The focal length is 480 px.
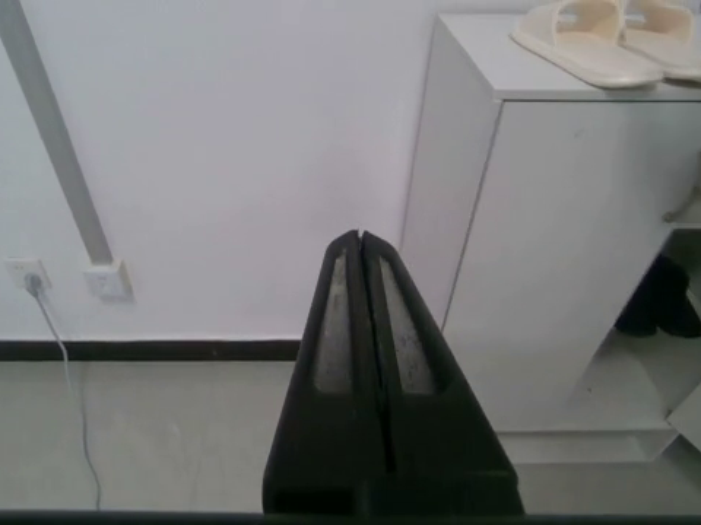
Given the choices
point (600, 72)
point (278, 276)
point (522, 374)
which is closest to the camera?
point (600, 72)

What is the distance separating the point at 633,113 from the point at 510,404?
1.500 feet

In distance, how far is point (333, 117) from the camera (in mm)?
649

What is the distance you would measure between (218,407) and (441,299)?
52.4 centimetres

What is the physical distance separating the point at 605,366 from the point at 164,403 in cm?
80.6

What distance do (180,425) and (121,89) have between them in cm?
58.0

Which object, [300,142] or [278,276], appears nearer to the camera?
[300,142]

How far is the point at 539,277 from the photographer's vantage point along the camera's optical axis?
533 millimetres

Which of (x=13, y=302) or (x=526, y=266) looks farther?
(x=13, y=302)

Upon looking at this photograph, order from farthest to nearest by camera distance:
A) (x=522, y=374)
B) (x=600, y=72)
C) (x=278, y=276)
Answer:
(x=278, y=276) > (x=522, y=374) > (x=600, y=72)

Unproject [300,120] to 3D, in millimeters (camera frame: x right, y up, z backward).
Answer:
(-70, 194, -647)

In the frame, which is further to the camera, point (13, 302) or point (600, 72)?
point (13, 302)

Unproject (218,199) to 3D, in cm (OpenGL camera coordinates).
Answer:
(-20.2, 9.6, -71.0)

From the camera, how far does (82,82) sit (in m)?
0.58

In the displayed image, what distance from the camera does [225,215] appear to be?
28.66 inches

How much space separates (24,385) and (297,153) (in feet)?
2.30

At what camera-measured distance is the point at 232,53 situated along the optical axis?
58.2 cm

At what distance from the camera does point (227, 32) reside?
22.34 inches

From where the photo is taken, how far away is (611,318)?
594 mm

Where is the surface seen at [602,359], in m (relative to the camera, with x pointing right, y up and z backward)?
(0.448, -0.174, -0.871)

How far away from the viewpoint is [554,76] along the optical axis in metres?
0.41

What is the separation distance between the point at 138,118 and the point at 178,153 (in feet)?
0.23

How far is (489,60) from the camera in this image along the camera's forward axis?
0.44 metres
